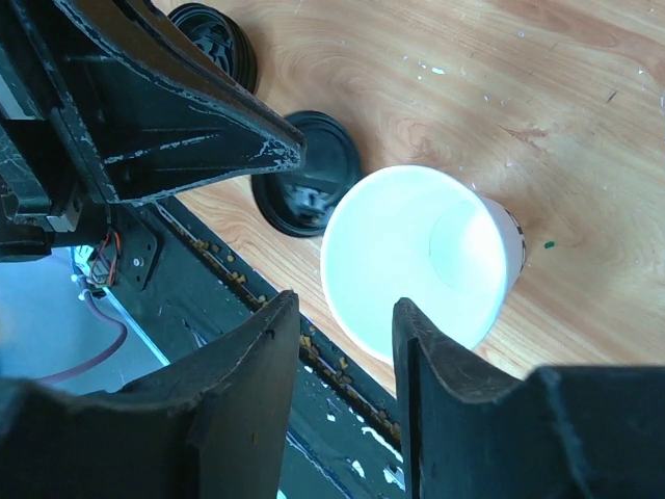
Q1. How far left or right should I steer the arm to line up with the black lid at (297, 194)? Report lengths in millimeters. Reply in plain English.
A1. The left/right displacement of the black lid at (297, 194) relative to the tool tip is 45 mm left.

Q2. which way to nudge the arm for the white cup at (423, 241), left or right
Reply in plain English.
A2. For alignment with the white cup at (423, 241), the direction of travel is right.

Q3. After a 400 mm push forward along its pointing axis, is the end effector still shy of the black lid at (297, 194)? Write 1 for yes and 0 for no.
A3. 0

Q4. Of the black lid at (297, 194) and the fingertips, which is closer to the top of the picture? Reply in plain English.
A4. The black lid at (297, 194) is nearer the top of the picture than the fingertips.

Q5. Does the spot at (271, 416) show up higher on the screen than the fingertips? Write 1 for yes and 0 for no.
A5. 0.

